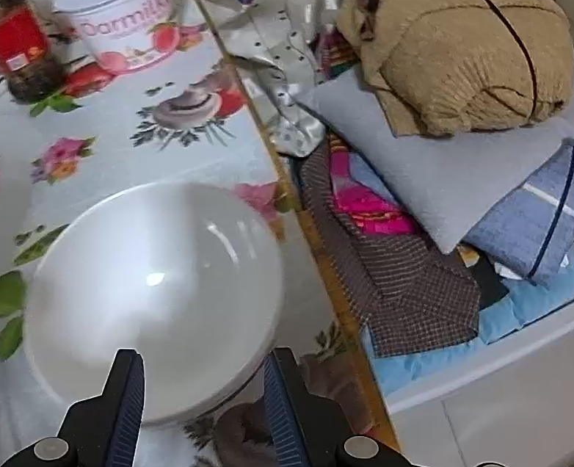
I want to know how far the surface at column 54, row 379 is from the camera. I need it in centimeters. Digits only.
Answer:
15
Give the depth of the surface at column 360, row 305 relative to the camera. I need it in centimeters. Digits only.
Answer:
53
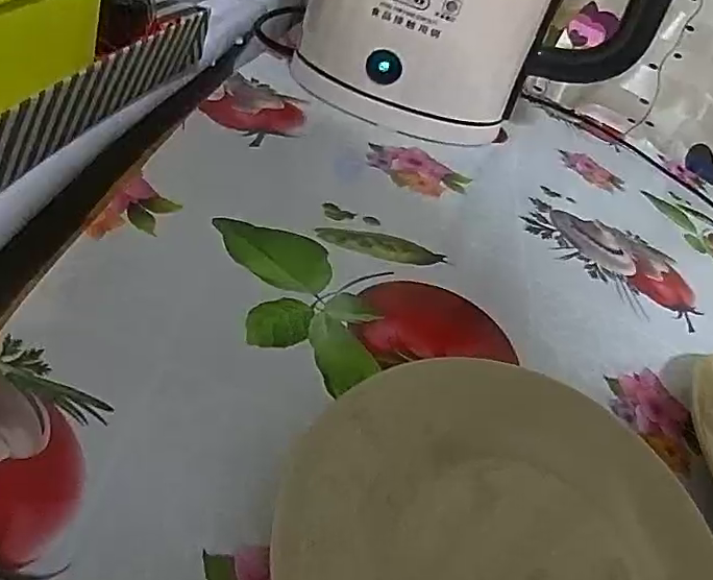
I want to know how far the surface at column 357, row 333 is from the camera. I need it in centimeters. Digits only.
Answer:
23
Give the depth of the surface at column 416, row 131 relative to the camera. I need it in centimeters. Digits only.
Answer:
38
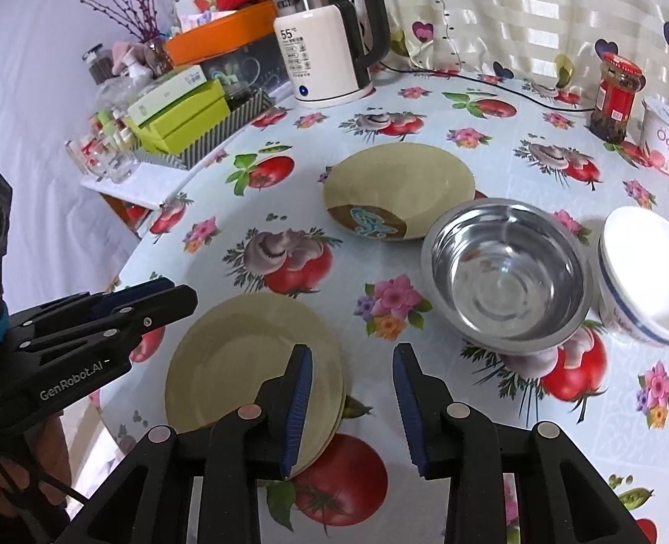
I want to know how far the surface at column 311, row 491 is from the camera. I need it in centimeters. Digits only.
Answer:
17
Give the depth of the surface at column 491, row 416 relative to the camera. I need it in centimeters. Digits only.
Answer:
17
